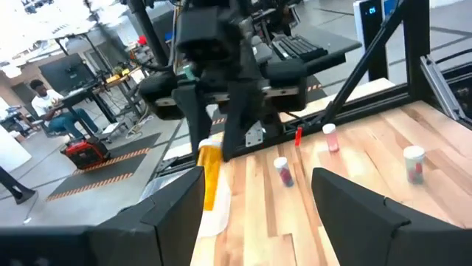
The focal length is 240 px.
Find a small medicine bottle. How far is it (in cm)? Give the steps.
Pixel: (328, 128)
Endpoints: (328, 123), (333, 152)
Size in pixels = sqrt((333 - 328)**2 + (152 - 123)**2) = 29 px
True size ~ 6.5 cm
Depth = focal length * true size / size in pixels = 240 * 6.5 / 29 = 53.8 cm
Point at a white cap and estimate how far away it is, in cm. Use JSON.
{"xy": [414, 151], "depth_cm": 37.0}
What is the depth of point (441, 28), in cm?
276.3
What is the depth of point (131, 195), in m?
2.338
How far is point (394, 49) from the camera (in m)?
2.590
